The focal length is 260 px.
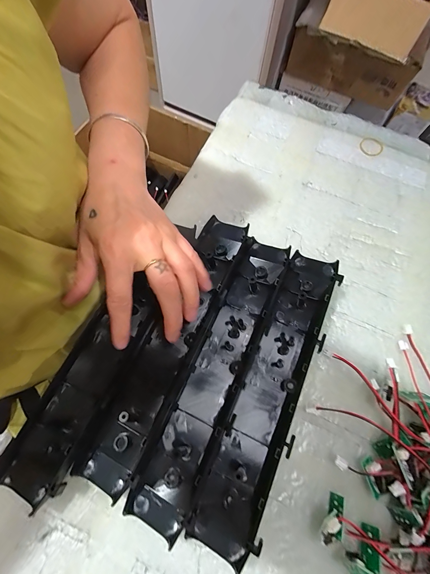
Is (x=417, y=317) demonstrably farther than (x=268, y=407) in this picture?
Yes

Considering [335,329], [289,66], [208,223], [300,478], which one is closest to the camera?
[300,478]

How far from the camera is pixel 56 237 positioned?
0.19 meters

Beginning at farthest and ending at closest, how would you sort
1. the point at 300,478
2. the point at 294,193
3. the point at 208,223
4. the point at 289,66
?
the point at 289,66, the point at 294,193, the point at 208,223, the point at 300,478

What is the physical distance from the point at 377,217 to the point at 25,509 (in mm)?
454

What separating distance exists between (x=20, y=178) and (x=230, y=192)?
0.24 meters

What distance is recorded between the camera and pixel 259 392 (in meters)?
0.25

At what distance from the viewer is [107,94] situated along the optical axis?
25.8 cm

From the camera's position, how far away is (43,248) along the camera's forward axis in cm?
17.0

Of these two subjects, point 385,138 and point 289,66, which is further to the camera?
point 289,66

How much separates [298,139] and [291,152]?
0.03 metres

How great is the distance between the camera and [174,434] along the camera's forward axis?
0.765 feet

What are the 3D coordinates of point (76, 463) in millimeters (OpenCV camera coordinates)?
(-114, 146, 218)

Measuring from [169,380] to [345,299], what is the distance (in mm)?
205

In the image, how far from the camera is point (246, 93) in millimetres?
399

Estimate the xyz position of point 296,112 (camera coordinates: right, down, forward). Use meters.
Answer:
(0.122, -0.263, 0.397)

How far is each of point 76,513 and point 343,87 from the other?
5.362 ft

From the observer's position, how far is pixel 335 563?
8.26 inches

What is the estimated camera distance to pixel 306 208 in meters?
0.34

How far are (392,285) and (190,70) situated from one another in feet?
7.92

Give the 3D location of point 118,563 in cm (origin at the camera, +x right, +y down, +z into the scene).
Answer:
(-7.5, 21.6, 20.5)

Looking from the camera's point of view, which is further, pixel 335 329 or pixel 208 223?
pixel 208 223

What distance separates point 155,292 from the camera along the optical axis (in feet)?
0.67
